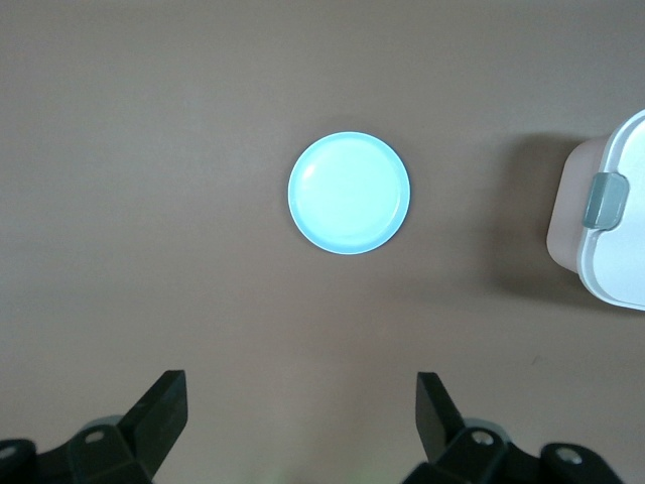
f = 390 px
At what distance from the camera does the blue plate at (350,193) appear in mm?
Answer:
609 mm
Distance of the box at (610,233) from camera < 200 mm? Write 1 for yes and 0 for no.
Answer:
0
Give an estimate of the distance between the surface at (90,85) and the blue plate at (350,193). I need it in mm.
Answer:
442 mm
